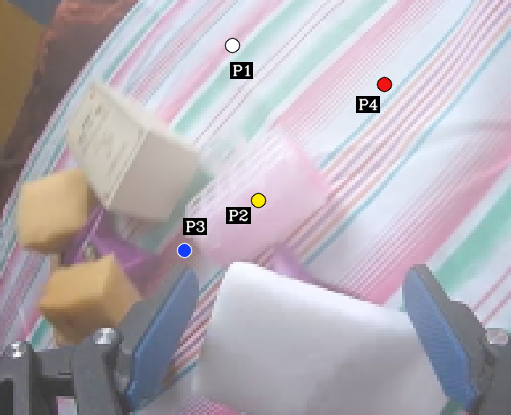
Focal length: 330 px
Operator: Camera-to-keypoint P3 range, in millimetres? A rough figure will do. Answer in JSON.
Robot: {"result_mm": 197}
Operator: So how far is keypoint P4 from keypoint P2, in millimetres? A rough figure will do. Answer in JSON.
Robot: {"result_mm": 87}
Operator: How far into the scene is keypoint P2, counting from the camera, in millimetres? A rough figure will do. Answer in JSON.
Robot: {"result_mm": 144}
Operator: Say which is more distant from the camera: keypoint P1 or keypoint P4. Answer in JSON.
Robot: {"result": "keypoint P1"}
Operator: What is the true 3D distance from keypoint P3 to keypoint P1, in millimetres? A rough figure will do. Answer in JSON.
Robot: {"result_mm": 140}
